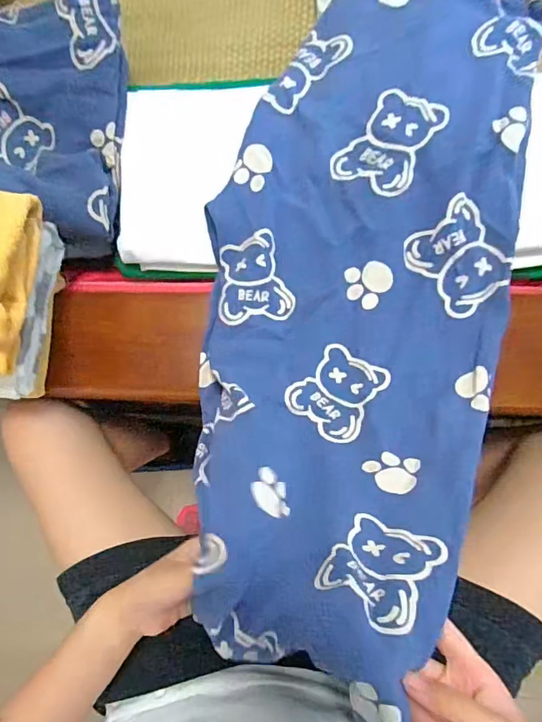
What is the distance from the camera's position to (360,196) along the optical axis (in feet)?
1.77

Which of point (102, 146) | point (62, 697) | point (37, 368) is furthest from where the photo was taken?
point (102, 146)

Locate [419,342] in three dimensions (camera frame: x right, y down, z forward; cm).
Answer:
(14.2, -1.2, 51.0)

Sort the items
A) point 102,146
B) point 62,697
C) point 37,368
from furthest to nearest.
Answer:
point 102,146 > point 37,368 > point 62,697

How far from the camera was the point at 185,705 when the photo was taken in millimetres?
361

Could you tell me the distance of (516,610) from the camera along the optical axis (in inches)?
17.12

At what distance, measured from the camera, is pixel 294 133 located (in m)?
0.54

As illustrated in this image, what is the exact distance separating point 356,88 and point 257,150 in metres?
0.11

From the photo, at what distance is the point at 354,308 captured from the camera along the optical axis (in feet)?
1.71

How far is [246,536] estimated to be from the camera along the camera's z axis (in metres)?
0.37

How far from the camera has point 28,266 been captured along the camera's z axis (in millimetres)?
434

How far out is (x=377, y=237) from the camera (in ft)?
1.75

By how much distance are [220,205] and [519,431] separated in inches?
15.95

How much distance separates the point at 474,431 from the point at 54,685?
0.41 m

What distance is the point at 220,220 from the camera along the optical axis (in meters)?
0.53

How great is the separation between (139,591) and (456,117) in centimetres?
51.6

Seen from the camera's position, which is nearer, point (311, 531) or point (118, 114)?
point (311, 531)

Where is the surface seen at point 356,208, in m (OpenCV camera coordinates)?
(0.081, -0.146, 0.538)

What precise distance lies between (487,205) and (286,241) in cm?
18.8

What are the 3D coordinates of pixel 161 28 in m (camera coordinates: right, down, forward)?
(-0.135, -0.380, 0.630)

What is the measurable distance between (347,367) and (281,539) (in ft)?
0.64

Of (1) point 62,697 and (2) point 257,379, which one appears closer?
(1) point 62,697

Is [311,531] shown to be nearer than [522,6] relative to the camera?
Yes
